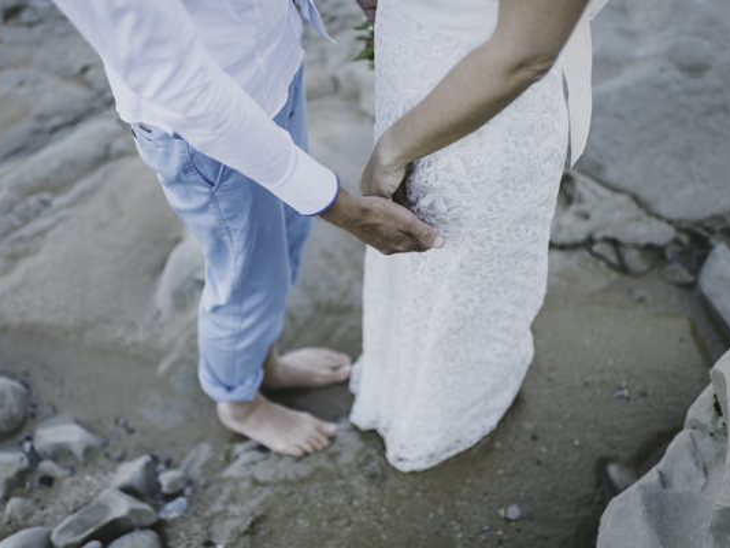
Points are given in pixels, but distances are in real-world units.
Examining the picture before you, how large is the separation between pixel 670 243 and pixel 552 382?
0.81 m

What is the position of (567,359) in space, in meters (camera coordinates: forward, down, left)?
(2.33, 0.29, -0.69)

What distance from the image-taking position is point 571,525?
1.94 meters

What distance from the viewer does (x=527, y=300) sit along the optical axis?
5.71 feet

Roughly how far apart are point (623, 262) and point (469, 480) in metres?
1.10

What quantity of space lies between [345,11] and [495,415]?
100 inches

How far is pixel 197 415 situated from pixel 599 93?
1882 millimetres

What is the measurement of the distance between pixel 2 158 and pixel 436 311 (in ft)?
7.60

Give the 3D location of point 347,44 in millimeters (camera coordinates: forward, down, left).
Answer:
(3581, -1209, 94)

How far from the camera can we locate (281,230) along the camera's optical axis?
1662 millimetres

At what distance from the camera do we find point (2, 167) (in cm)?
291

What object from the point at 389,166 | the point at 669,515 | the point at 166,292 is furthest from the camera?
the point at 166,292

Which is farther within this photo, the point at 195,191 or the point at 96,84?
the point at 96,84

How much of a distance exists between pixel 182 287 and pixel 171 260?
130mm

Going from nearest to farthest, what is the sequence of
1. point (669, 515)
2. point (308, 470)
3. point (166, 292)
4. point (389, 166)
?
point (389, 166) → point (669, 515) → point (308, 470) → point (166, 292)

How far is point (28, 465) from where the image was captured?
2028mm

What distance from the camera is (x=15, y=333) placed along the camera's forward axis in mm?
2396

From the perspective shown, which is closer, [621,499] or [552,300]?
[621,499]

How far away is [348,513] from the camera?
197 centimetres

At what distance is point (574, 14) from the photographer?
0.97 meters

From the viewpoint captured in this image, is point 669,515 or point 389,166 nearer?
point 389,166

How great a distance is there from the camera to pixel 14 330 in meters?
2.40

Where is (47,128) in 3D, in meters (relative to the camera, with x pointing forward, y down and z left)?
(3.14, -0.68, 1.48)
